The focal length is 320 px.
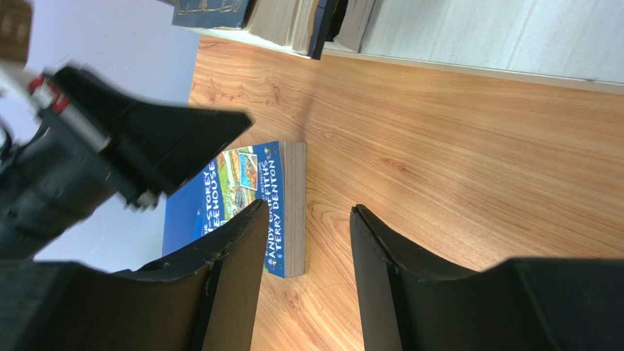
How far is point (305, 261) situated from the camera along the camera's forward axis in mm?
307

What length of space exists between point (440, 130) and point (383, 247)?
146mm

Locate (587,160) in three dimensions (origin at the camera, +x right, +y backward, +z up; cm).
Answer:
(13.4, -15.4, 0.8)

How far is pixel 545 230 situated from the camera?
0.542 ft

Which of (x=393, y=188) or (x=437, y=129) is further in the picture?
(x=393, y=188)

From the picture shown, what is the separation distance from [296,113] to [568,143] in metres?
0.230

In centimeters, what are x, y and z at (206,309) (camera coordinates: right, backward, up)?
(-2.3, -6.9, -3.0)

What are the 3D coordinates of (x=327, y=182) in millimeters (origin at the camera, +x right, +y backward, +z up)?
(14, -291, -6)

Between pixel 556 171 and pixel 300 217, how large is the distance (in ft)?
0.665

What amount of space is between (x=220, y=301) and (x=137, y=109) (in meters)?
0.174

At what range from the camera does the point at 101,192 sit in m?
0.205

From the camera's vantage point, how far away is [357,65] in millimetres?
270

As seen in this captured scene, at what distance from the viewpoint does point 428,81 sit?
219mm

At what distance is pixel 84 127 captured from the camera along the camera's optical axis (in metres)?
0.181

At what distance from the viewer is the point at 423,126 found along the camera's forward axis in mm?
221

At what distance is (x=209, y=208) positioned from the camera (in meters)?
0.428

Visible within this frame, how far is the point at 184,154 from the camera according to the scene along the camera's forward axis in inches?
8.81

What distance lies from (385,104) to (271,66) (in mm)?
179

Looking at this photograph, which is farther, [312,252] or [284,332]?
[284,332]

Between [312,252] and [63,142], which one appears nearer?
[63,142]

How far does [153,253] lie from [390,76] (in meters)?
0.714

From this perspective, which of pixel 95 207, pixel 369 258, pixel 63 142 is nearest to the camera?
pixel 369 258

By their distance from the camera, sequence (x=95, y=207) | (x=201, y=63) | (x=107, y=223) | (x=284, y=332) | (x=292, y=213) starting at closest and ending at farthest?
(x=95, y=207)
(x=292, y=213)
(x=284, y=332)
(x=201, y=63)
(x=107, y=223)
